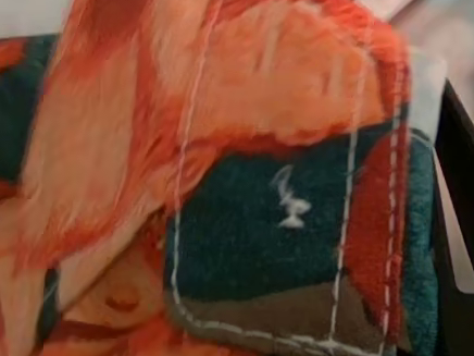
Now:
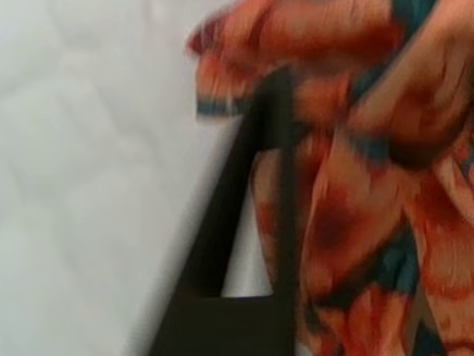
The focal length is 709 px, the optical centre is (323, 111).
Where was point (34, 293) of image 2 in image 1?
out of view
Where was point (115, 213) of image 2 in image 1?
out of view
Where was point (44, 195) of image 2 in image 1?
out of view
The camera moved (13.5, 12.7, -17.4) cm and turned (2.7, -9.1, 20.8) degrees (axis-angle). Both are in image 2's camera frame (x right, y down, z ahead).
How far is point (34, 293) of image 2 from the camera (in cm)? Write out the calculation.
Same point in image 1: out of view, so can't triangulate
Depth by eye ≈ 39.1 cm
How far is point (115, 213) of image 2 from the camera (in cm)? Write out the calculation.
Same point in image 1: out of view, so can't triangulate
Depth by eye ≈ 40.7 cm
